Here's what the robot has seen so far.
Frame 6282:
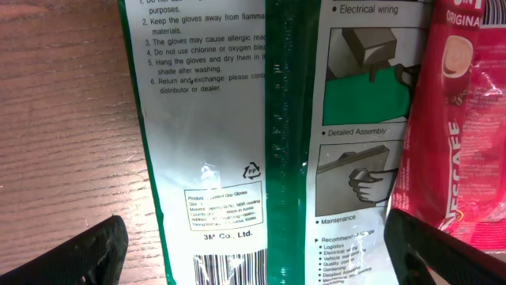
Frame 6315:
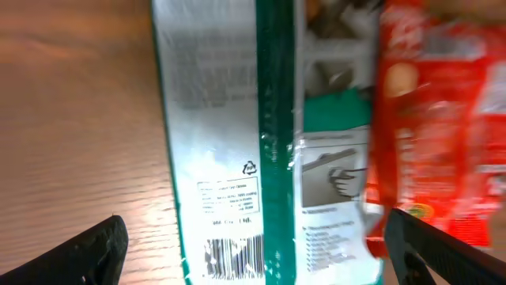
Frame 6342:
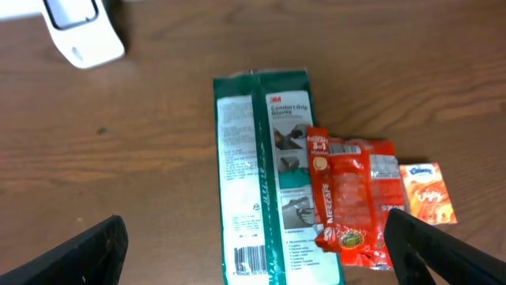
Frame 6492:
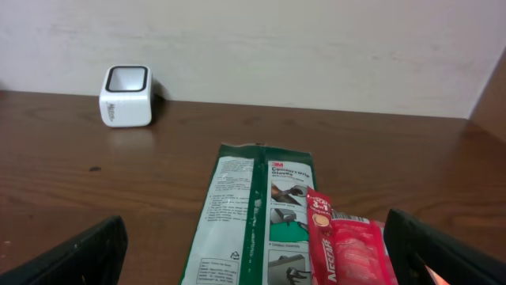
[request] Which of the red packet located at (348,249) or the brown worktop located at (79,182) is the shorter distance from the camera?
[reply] The red packet
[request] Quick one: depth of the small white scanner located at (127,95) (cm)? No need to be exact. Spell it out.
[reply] Forty-six centimetres
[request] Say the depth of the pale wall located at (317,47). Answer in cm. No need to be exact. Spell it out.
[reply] Fifty-five centimetres
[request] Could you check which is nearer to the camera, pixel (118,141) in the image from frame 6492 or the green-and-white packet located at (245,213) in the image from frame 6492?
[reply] The green-and-white packet located at (245,213) in the image from frame 6492
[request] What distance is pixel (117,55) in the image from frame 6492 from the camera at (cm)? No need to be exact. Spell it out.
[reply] Fifty-six centimetres
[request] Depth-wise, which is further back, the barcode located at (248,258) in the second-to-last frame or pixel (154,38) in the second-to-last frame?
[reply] Pixel (154,38) in the second-to-last frame
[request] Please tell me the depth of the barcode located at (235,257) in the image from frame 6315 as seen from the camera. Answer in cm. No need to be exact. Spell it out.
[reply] Sixteen centimetres
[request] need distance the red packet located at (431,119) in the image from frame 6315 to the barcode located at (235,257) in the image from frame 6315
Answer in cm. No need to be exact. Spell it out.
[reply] Fourteen centimetres
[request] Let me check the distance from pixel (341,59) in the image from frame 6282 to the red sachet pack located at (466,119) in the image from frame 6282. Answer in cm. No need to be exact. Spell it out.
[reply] Seven centimetres
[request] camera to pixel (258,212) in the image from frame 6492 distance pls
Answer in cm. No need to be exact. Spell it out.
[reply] Twenty-seven centimetres
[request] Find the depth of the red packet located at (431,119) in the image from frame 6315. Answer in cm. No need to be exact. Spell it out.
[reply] Fifteen centimetres
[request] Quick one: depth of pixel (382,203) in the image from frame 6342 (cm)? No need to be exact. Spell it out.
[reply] Thirty-one centimetres
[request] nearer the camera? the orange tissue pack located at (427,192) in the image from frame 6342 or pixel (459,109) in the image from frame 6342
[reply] The orange tissue pack located at (427,192) in the image from frame 6342
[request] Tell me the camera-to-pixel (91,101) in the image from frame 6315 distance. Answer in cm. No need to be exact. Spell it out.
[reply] Sixteen centimetres
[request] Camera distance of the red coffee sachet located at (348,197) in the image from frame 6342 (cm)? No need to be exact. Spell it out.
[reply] Thirty-one centimetres
